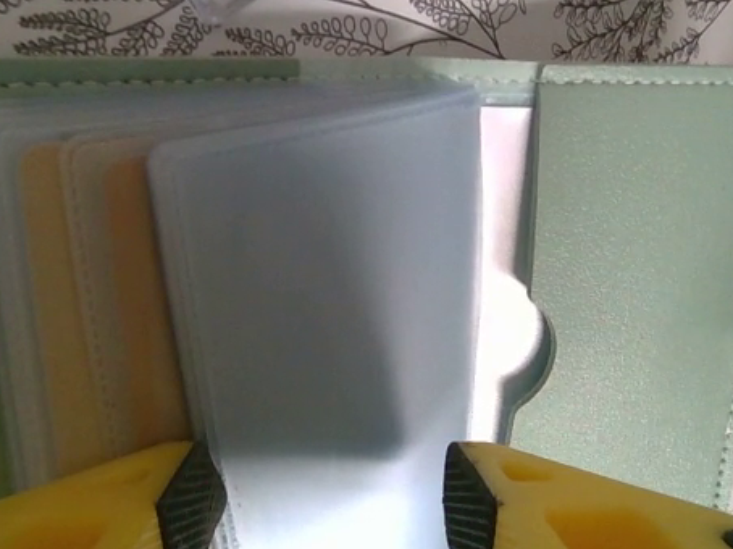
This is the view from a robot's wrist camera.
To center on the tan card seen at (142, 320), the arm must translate left.
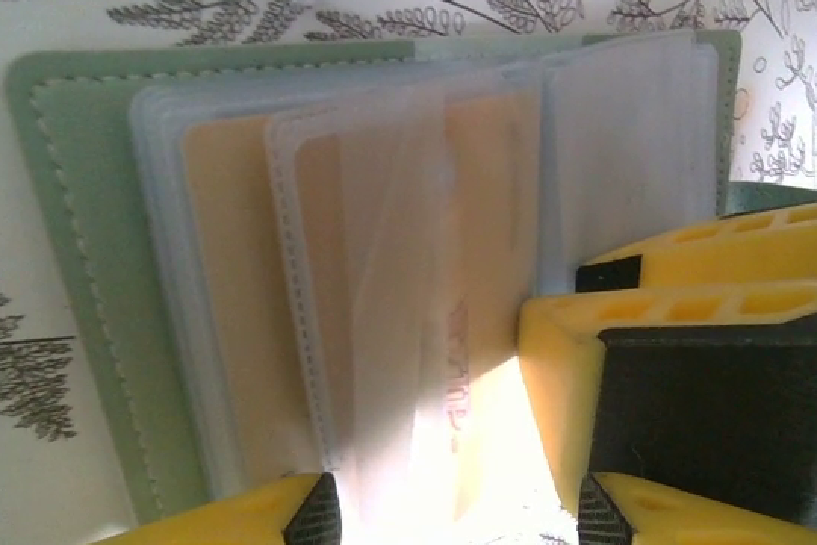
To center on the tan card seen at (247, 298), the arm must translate left.
